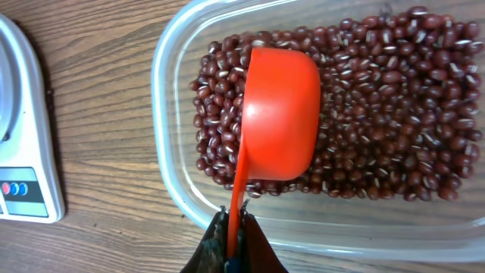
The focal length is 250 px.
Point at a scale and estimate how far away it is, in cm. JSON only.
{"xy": [31, 196], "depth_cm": 24.9}
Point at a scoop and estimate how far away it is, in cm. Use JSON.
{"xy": [282, 93], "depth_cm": 9.3}
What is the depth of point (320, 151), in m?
0.137
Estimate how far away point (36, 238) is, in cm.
28.2
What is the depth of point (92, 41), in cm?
22.7
